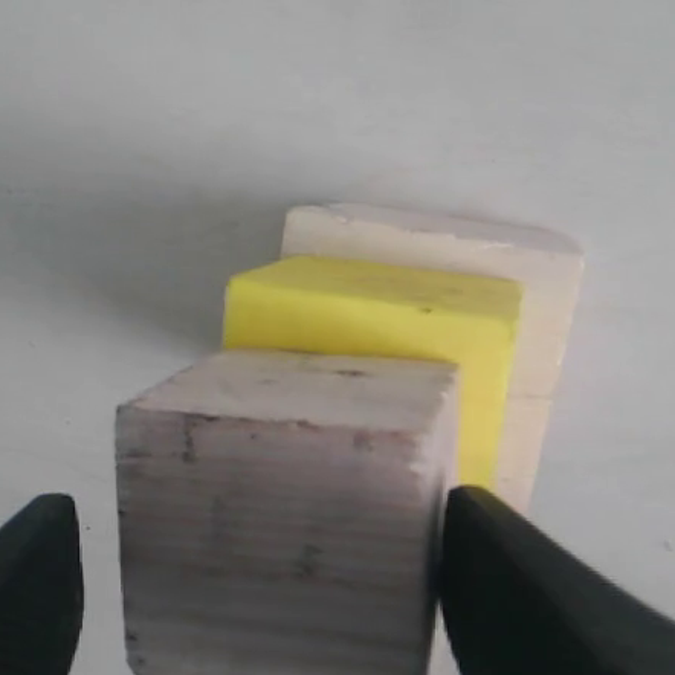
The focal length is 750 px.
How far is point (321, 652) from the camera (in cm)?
11.8
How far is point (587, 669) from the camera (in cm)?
7.4
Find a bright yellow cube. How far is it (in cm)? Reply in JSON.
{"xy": [300, 304], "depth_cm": 15.8}
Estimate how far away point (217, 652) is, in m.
0.124
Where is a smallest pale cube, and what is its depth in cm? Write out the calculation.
Location: (286, 477)
Endpoints: (121, 529), (434, 549)
Apparent span = sqrt((434 - 121)**2 + (549 - 529)**2) = 314 px
Physical span ~ 5.1 cm
Depth = focal length * physical span / apparent span = 750 * 5.1 / 314 = 12.2 cm
